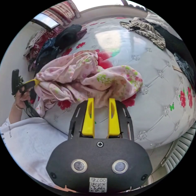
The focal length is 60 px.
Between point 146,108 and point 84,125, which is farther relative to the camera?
point 146,108

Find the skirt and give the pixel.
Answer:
[81, 73]

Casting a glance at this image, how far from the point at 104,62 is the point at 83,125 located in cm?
23.1

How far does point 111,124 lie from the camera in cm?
6.7

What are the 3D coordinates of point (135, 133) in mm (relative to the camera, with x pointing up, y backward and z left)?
(-104, -130, -111)

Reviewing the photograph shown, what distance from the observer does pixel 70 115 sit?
0.693 ft

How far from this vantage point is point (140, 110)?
0.459ft

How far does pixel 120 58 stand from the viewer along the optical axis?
0.188m

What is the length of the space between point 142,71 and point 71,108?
296 mm

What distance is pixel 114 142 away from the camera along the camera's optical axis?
43 millimetres

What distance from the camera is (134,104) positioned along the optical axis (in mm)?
148

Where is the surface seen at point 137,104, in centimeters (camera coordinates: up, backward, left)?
(-1.7, -14.5, -11.5)

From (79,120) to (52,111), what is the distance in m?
0.299

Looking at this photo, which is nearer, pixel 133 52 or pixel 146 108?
pixel 146 108

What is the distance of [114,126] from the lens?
64 mm

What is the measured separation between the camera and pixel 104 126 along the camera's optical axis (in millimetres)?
164

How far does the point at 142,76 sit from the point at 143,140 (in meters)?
0.206

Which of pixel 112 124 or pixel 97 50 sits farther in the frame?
pixel 97 50
